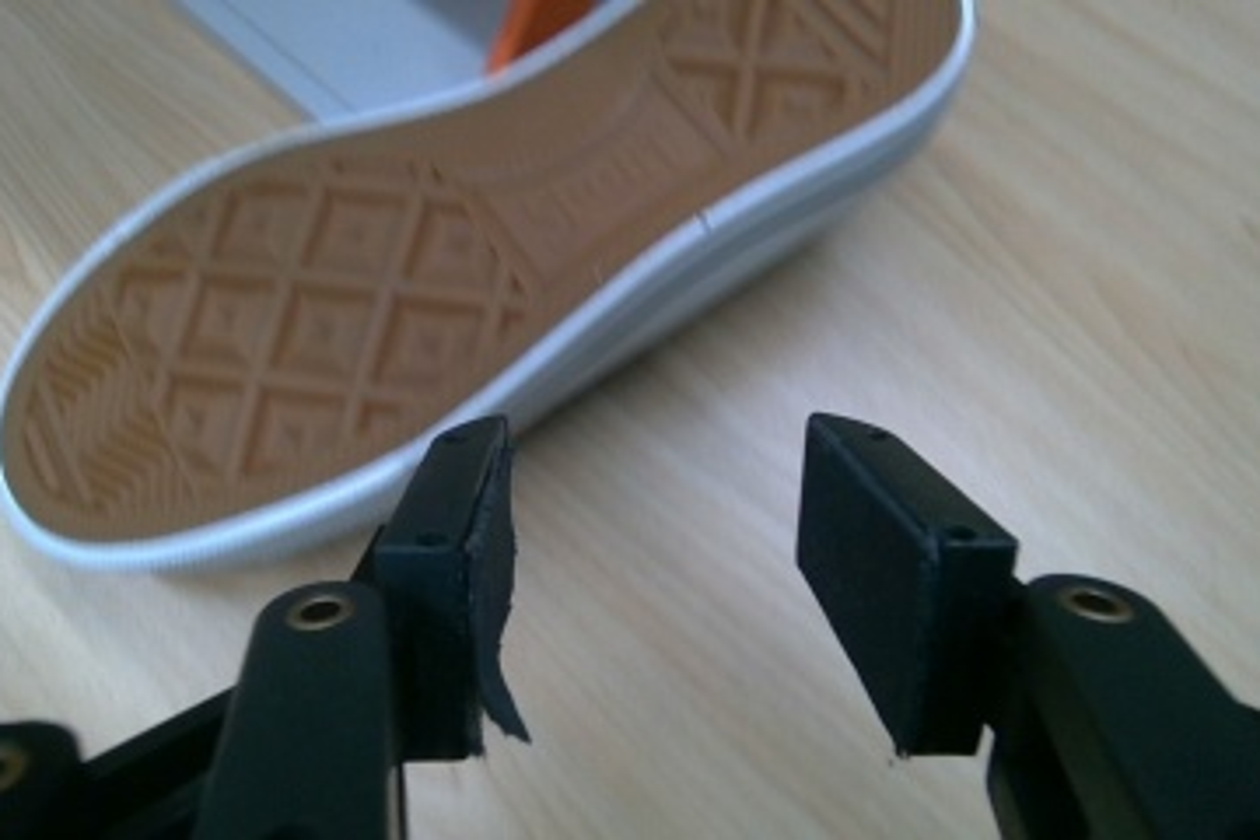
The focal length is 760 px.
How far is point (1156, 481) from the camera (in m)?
0.217
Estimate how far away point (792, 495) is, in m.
0.213
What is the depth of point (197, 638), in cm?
19.4
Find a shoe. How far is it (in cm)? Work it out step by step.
Position in the image: (397, 271)
Edge pixels: (397, 112), (572, 391)
Size in the image = sqrt((572 - 397)**2 + (391 - 112)**2) = 329 px
True size ~ 7.8 cm
Distance from the camera = focal length * true size / size in the image = 760 * 7.8 / 329 = 18.0 cm
